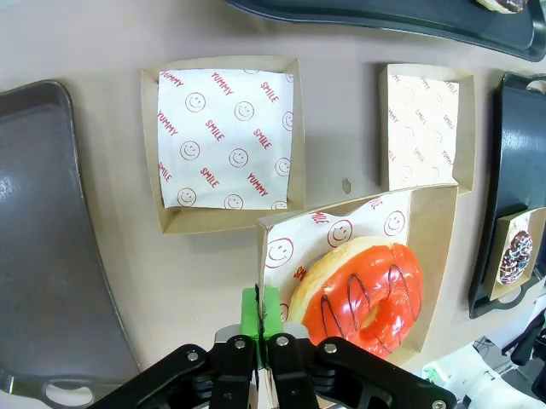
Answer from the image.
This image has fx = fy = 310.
Of the surface at (230,386) and the surface at (159,215), the camera is closer to the surface at (230,386).
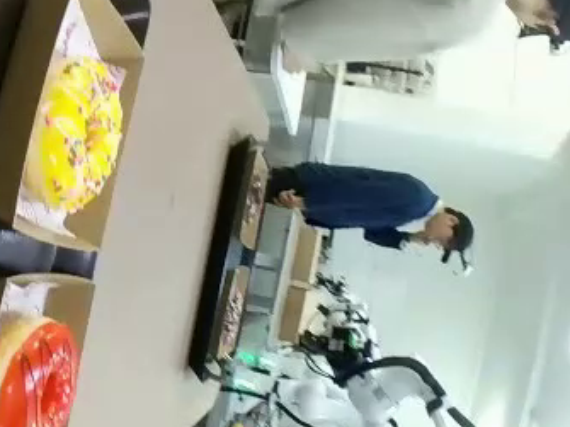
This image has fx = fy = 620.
Of the surface at (155,87) and the surface at (392,145), the camera is closer to the surface at (155,87).
